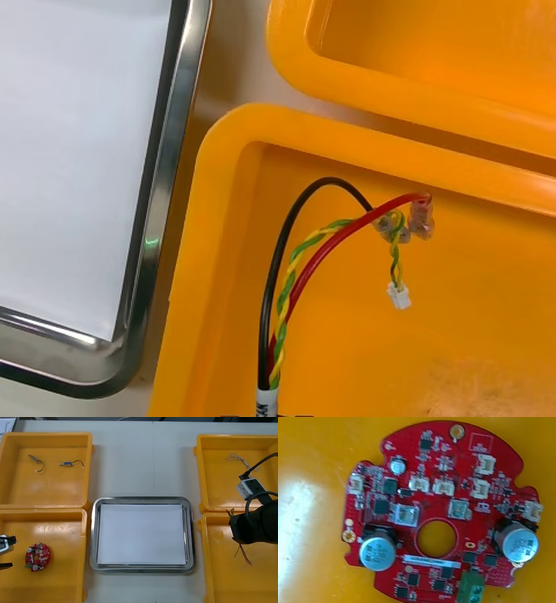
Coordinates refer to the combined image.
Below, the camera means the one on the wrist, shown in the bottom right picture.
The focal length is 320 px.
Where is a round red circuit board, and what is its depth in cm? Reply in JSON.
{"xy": [440, 518], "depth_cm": 15.0}
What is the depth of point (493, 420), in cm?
15.4
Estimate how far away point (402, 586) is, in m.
0.162
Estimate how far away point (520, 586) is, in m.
0.165
